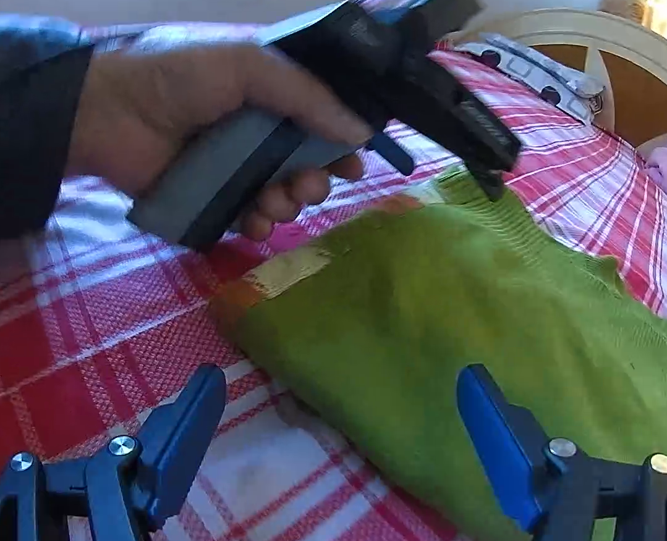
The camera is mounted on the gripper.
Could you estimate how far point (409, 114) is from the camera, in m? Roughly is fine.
0.16 m
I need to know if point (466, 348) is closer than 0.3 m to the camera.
Yep
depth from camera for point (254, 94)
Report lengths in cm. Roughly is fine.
14 cm
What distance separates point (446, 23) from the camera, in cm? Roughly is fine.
16 cm
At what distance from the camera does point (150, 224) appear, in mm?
144 mm
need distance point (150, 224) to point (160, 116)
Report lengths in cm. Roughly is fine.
4 cm
